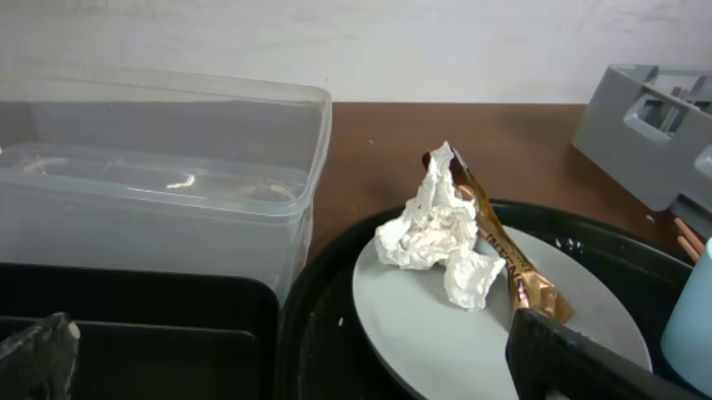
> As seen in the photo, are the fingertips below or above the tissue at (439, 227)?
below
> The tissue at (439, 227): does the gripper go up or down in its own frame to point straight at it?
down
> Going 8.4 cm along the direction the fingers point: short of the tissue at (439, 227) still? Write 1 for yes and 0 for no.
1
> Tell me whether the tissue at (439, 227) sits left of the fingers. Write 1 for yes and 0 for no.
0
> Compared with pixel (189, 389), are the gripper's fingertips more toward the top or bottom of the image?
top
